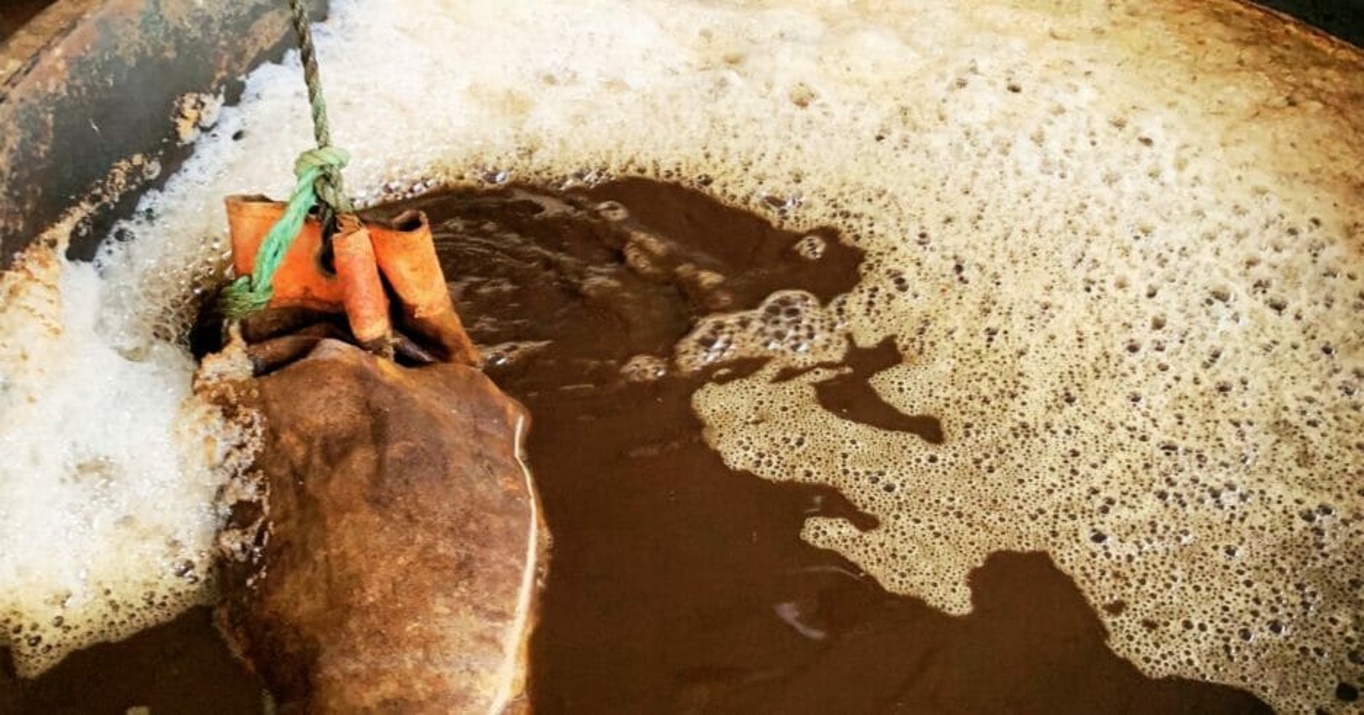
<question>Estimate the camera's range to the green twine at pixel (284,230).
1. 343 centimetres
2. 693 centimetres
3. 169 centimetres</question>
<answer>3</answer>
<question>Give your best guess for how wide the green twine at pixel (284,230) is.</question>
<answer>2 centimetres</answer>
